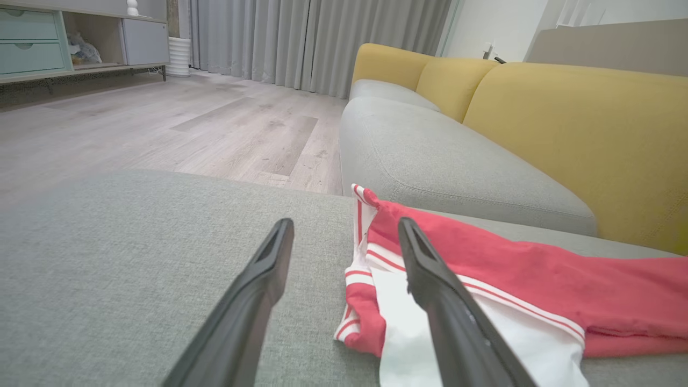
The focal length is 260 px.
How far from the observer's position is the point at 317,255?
225 millimetres

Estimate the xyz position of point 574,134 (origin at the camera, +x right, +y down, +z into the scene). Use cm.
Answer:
(68.6, -20.9, 75.3)

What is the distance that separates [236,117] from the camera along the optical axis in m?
1.80

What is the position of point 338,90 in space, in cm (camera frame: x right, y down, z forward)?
(-5.9, -149.1, 339.3)

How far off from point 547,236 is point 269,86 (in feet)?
10.96

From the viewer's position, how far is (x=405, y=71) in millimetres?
2486

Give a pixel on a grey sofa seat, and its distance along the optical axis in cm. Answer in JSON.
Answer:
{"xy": [430, 156], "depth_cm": 61.7}

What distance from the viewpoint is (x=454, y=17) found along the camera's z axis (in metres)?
2.78

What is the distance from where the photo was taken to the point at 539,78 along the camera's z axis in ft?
3.17

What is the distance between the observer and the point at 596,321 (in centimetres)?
18.1

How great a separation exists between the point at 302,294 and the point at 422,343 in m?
0.09

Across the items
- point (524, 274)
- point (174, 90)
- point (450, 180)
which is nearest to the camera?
point (524, 274)

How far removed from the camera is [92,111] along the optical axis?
139.8 cm

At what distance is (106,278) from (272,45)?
364.4cm

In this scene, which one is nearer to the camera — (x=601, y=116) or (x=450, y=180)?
(x=450, y=180)

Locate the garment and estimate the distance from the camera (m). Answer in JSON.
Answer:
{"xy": [527, 274], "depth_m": 0.210}

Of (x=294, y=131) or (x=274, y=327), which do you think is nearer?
(x=274, y=327)

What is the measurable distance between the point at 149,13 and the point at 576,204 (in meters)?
3.44

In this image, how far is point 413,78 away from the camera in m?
2.50
